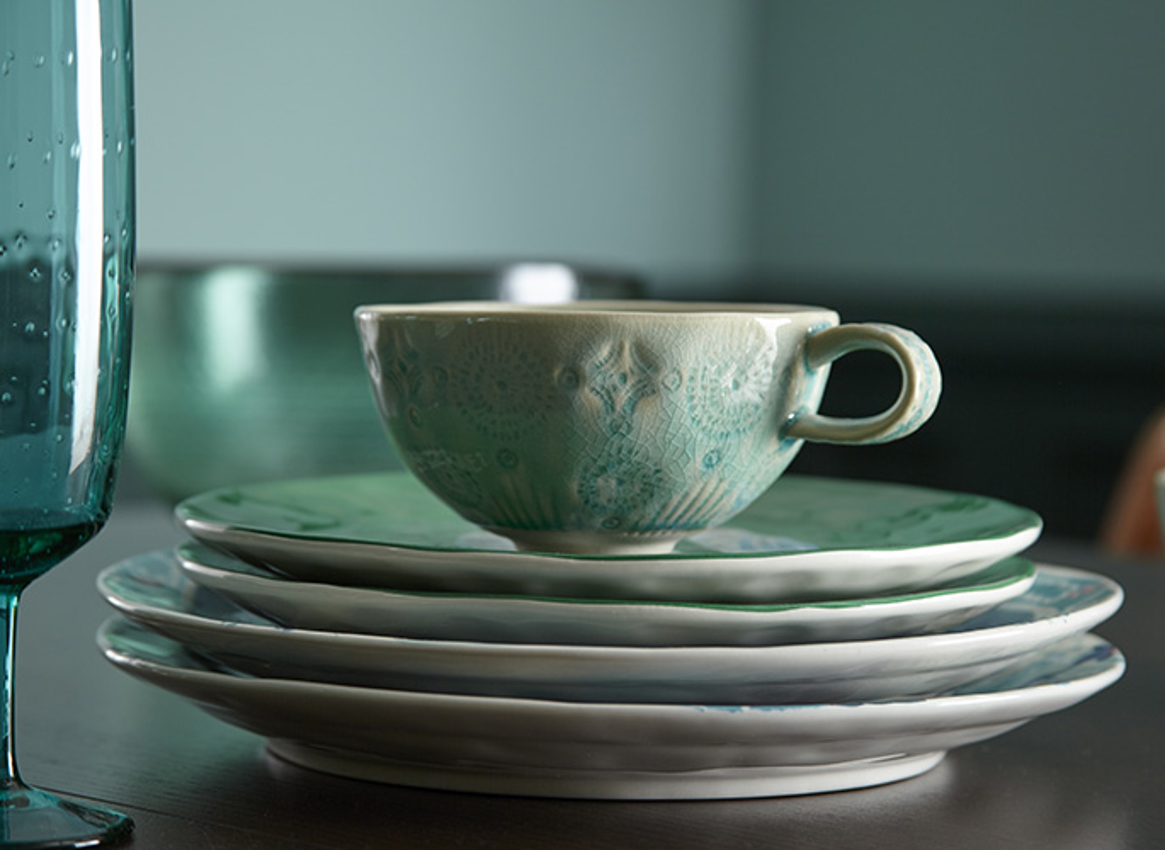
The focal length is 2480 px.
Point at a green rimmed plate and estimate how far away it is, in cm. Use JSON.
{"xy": [616, 663], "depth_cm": 51.8}
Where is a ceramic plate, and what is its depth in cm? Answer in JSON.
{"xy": [609, 728], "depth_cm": 51.6}
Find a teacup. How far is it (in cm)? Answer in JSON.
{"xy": [616, 408], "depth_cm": 58.4}
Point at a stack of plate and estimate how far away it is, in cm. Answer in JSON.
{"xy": [609, 643], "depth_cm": 53.6}
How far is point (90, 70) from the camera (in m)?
0.499
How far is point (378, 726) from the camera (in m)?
0.528
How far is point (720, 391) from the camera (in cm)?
58.9
